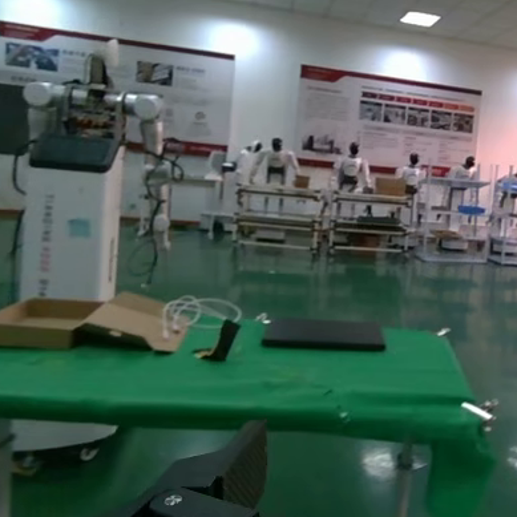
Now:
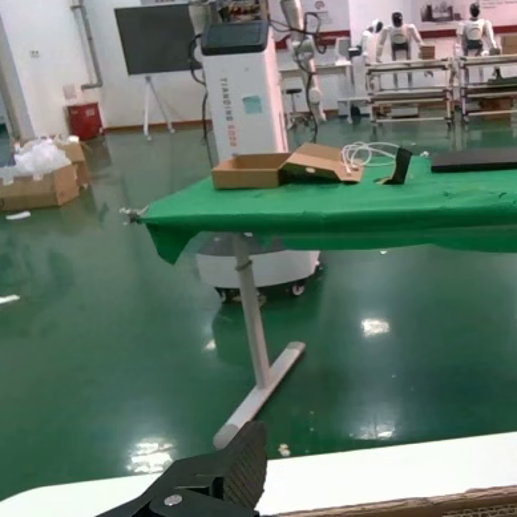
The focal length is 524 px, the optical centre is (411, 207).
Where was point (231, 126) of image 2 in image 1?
[47, 249]
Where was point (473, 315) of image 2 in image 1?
[299, 497]
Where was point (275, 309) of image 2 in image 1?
[50, 480]
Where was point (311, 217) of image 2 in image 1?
[93, 406]
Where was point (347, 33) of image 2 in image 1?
[224, 148]
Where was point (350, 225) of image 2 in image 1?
[141, 418]
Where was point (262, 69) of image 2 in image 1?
[100, 192]
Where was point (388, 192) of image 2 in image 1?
[203, 372]
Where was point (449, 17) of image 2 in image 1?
[329, 150]
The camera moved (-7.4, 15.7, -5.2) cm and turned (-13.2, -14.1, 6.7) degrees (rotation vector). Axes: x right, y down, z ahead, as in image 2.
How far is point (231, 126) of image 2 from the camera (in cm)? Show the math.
Match in image 1: (47, 249)
Lens distortion: small
Corrected for the turn = (47, 249) rotated by (13.2, 14.1, -6.7) degrees = (213, 160)
Disparity in y = 160 - 126 = 34 px
Pixels from centre = 160 - 207 = -47 px
Depth = (focal length × move down - pixels from centre × move ahead) / disparity = (524 × 15.7 - (-47) × (-5.2)) / 34 = (8226.8 - 244.4) / 34 = 7982.4 / 34 = 234.8 cm
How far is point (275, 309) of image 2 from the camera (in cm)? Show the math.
Match in image 1: (50, 480)
Lens distortion: too large to triangulate
Depth by eye ≈ 230.6 cm
